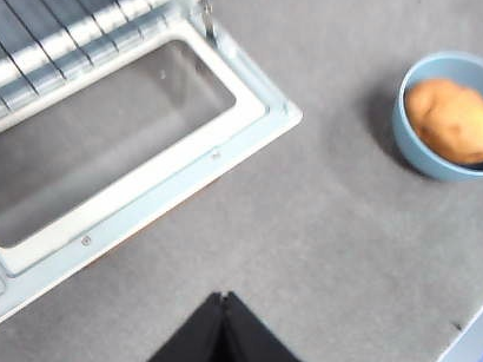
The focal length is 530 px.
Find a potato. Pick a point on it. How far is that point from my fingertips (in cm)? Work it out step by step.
Where the fingertips would meet: at (226, 331), depth ≈ 12.3 cm
Potato: at (463, 127), depth ≈ 45.1 cm
Forward = object depth - fingertip depth = 45.1 - 12.3 = 32.8 cm
Right of the fingertips ≈ 20.2 cm
Down from the fingertips ≈ -9.2 cm
Straight-line distance = √(forward² + right² + down²) = √(32.8² + 20.2² + (-9.2)²) = 39.6 cm
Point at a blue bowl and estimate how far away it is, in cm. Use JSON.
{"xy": [474, 72], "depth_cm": 48.6}
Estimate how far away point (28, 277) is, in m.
0.370
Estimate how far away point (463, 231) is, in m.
0.483
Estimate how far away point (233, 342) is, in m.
0.103
